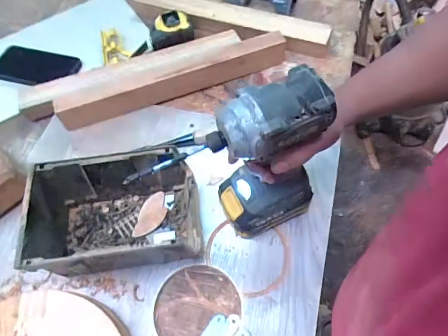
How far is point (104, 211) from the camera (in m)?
0.405
